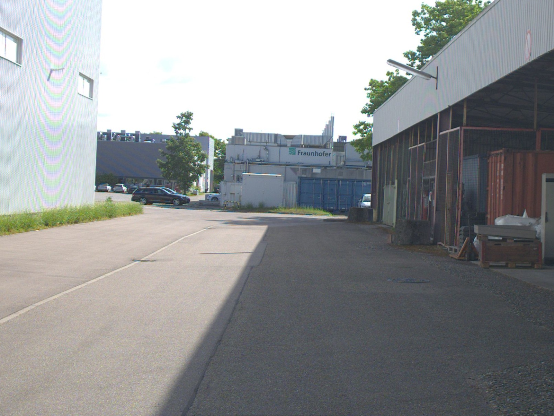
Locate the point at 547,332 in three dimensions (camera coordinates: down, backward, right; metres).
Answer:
(1.39, -13.33, 3.03)

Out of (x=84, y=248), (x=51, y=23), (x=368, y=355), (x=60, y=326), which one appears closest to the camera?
(x=368, y=355)

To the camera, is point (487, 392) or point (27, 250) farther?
point (27, 250)

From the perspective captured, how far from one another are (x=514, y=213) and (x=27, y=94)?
2131 cm

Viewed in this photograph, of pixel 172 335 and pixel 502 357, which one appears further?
pixel 172 335

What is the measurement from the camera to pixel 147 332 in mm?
12656

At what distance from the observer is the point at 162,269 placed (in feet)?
74.5

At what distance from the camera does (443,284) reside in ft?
65.5

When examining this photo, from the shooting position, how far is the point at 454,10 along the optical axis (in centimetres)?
7035

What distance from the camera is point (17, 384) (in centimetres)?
932

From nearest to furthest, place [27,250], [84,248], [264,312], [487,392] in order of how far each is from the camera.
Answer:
[487,392] < [264,312] < [27,250] < [84,248]

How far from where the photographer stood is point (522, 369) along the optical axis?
10.4m

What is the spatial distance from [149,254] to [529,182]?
9.15m

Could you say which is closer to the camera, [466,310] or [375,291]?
[466,310]

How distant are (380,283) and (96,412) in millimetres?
12146

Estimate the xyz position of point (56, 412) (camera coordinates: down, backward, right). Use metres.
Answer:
(1.41, -8.23, -1.53)

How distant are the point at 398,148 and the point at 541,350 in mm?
44514

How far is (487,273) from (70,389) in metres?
14.8

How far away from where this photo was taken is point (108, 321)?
13.7 metres

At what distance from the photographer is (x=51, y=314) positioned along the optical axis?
46.5ft

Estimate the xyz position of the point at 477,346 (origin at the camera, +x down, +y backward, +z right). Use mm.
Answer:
(1384, -11987, 2020)

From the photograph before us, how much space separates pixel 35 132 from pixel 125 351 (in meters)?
34.7

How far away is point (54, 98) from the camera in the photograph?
47.8m
